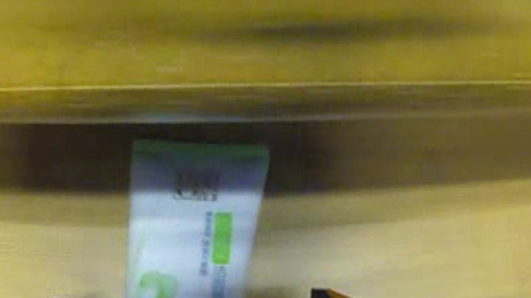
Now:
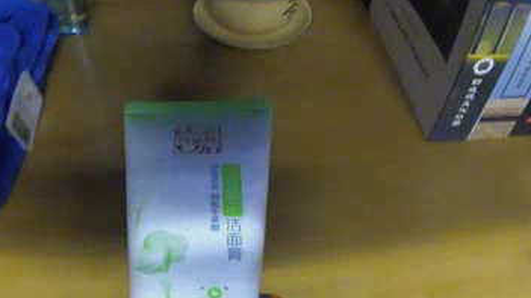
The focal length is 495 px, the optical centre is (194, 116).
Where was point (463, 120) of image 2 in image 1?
out of view
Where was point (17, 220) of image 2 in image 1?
out of view
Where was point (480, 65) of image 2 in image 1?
out of view
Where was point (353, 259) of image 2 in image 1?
out of view
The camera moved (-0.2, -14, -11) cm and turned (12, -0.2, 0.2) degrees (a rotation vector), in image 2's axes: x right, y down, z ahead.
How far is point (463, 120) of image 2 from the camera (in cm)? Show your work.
In image 1: out of view, so can't triangulate
Estimated depth ≈ 28.7 cm
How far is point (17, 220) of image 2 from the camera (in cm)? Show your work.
In image 1: out of view, so can't triangulate
Estimated depth ≈ 27.4 cm
